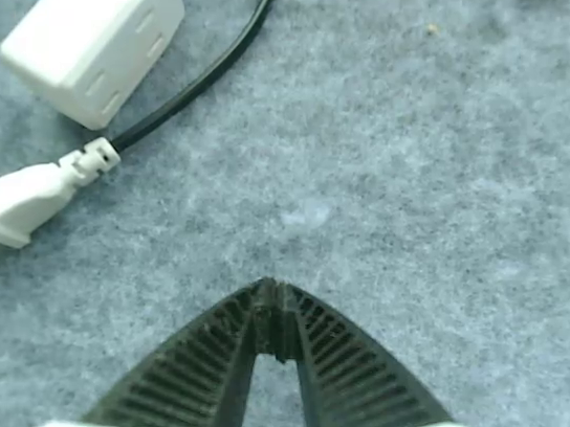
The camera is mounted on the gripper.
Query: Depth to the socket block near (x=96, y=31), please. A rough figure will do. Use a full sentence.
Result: The camera is separated from the socket block near (x=96, y=31) by 120 mm.
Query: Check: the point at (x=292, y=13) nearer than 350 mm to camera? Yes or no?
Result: yes
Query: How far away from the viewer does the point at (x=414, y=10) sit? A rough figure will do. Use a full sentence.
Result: Measured from the camera, the point at (x=414, y=10) is 146 mm away.
